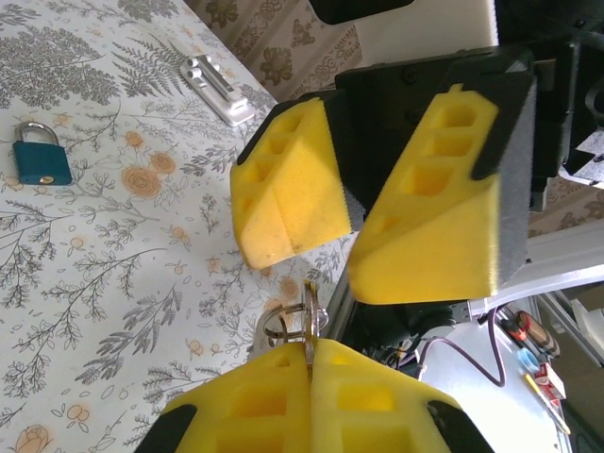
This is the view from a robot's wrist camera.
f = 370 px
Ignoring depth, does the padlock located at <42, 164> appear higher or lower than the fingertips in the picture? In the picture, the padlock located at <42, 164> appears higher than the fingertips.
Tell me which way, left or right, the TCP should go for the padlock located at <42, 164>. Horizontally, the padlock located at <42, 164> is offset from the gripper to the left.
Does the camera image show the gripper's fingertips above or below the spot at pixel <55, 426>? In the camera image, the gripper's fingertips are above the spot at pixel <55, 426>.
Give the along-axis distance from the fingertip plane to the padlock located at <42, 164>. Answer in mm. Along the tool axis, the padlock located at <42, 164> sits beyond the tool tip by 228 mm.
